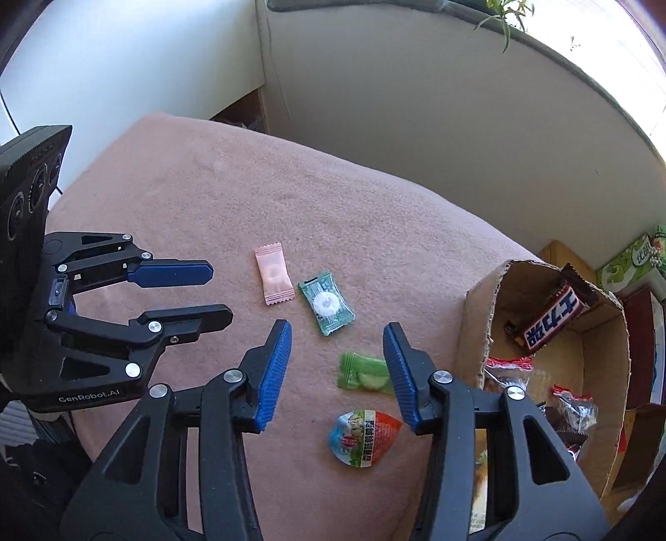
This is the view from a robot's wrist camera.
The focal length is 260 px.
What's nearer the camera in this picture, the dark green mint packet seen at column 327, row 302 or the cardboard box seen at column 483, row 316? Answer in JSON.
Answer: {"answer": "cardboard box"}
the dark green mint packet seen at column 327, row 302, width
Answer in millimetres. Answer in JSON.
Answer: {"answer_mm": 23}
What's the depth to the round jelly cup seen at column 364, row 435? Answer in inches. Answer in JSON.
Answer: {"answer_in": 5.0}
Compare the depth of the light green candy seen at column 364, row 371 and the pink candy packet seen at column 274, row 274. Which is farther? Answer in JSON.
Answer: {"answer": "pink candy packet"}
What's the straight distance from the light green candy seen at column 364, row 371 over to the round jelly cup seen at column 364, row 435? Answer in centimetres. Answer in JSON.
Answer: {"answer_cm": 4.3}
